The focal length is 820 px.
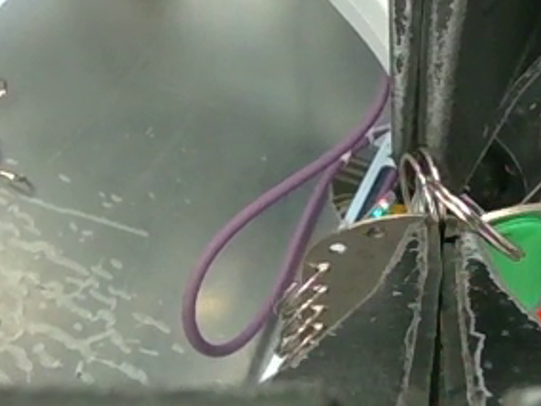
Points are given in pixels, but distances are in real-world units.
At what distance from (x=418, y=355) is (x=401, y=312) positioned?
12 millimetres

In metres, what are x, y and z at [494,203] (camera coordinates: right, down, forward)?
(0.113, 0.001, 0.405)

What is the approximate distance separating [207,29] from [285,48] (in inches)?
2.56

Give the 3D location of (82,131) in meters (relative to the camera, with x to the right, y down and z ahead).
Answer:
(-0.127, -0.051, 0.614)

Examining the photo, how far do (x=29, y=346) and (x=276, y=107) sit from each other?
21.9 centimetres

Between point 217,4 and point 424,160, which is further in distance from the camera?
point 217,4

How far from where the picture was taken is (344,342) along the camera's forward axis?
3.59 inches

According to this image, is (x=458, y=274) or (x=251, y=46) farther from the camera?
(x=251, y=46)

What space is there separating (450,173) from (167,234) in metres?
0.415

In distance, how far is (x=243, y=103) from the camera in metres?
0.605

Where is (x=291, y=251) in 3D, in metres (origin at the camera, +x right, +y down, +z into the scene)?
(0.015, 0.030, 0.531)

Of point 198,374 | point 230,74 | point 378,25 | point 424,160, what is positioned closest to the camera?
point 424,160

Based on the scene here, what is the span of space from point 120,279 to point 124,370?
0.060 m

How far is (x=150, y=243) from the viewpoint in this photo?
1.822ft

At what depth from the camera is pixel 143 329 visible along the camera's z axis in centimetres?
52.5

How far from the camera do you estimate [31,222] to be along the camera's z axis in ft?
1.899

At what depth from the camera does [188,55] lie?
63.7 centimetres

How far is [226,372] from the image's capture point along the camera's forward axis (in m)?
0.501

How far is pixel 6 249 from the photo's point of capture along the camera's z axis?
22.50 inches

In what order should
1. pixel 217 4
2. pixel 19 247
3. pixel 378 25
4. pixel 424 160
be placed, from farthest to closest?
1. pixel 217 4
2. pixel 19 247
3. pixel 378 25
4. pixel 424 160

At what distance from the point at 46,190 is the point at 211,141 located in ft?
0.365

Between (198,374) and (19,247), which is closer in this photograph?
(198,374)

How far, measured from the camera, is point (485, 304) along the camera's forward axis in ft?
0.325
